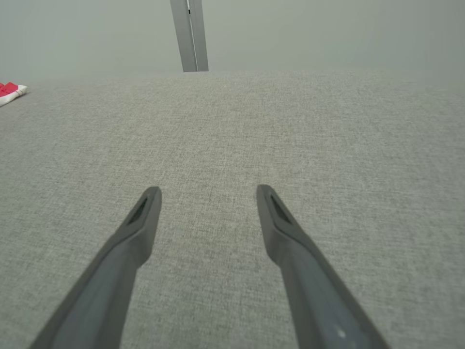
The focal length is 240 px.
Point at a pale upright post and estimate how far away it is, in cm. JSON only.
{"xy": [189, 33], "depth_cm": 57.9}
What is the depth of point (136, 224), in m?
0.084
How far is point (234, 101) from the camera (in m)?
0.235
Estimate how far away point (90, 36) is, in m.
0.645
